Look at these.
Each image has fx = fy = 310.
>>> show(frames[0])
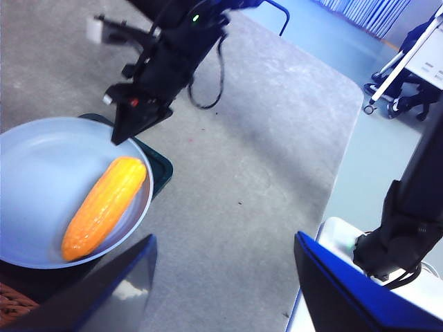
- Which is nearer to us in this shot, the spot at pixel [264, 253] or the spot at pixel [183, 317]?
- The spot at pixel [183, 317].
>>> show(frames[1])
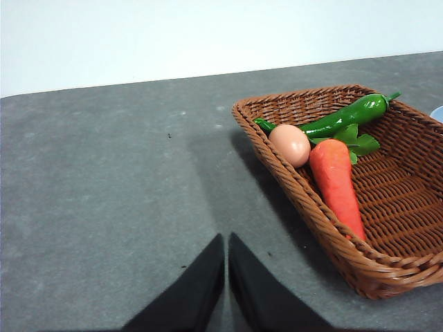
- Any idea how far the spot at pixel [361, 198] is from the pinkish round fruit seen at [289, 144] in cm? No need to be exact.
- 9 cm.
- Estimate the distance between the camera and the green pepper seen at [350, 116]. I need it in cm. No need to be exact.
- 39 cm.
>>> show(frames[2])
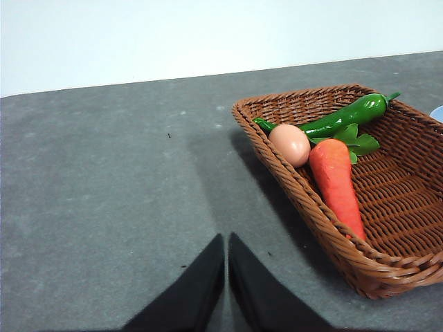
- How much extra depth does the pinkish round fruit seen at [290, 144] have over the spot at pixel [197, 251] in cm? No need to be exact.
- 6 cm.
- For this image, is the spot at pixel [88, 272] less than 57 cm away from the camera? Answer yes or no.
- Yes.
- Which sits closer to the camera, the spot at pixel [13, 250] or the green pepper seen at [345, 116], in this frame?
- The spot at pixel [13, 250].
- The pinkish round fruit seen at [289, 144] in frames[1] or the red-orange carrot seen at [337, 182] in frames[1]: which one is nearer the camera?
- The red-orange carrot.
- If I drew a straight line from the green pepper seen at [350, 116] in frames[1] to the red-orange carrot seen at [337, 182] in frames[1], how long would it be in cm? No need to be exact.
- 14 cm.
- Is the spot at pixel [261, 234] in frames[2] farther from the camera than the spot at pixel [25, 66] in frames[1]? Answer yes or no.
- No.
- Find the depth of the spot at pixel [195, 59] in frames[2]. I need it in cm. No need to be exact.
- 68 cm.
